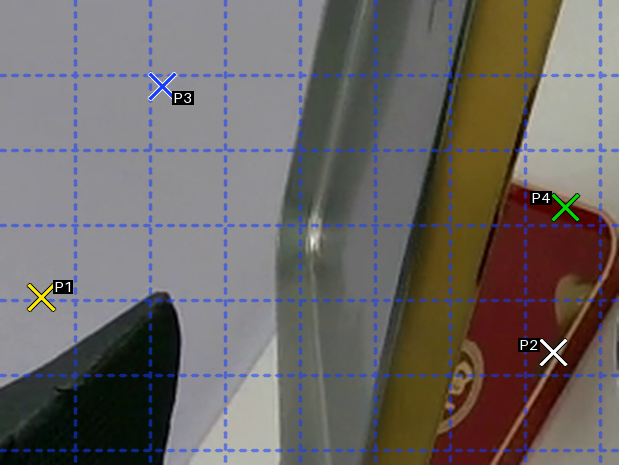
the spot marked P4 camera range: 0.480m
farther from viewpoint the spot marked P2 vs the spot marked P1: the spot marked P1
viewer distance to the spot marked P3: 0.652m
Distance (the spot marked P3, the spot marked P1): 0.170m
